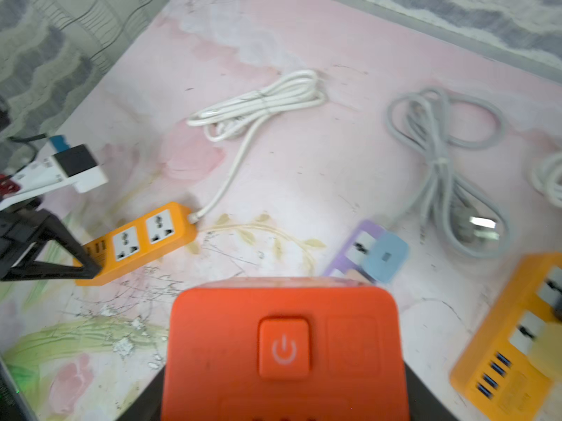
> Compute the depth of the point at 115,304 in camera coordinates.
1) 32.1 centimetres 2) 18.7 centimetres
1) 32.1 centimetres
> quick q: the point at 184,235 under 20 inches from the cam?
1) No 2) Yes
2) Yes
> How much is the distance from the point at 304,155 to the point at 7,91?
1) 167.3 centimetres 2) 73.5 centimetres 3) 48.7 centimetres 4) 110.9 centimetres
3) 48.7 centimetres
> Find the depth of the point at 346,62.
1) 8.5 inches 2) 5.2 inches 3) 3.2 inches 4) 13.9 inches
4) 13.9 inches
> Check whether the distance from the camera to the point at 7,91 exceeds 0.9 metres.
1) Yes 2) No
2) No
